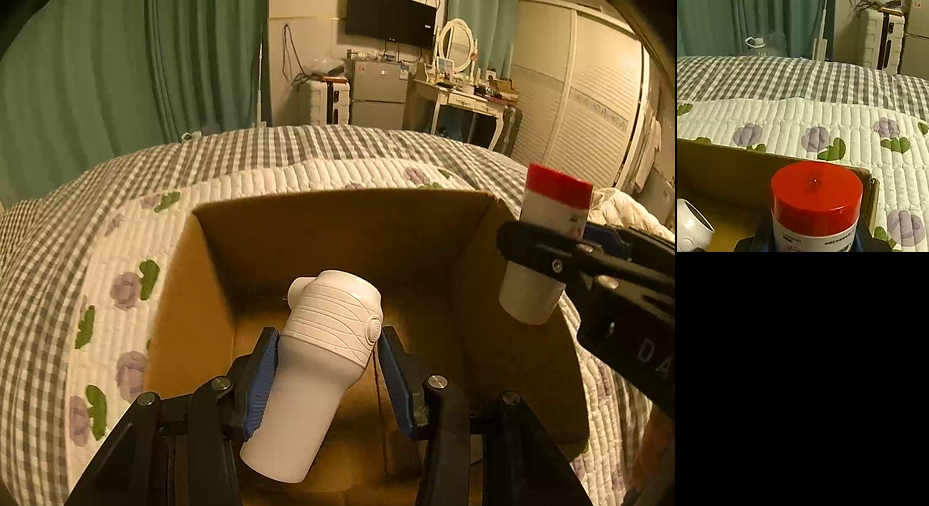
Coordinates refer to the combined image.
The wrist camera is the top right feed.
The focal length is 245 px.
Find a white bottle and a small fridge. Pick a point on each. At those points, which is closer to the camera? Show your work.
White bottle: pixel (813, 237), depth ~ 8.3 cm
Small fridge: pixel (928, 31), depth ~ 142.3 cm
Depths: 8.3 < 142.3
Answer: white bottle
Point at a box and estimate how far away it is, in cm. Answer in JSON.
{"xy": [710, 162], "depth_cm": 21.5}
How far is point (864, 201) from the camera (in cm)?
17.3
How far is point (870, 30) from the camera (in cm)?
146.1
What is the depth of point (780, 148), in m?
0.332
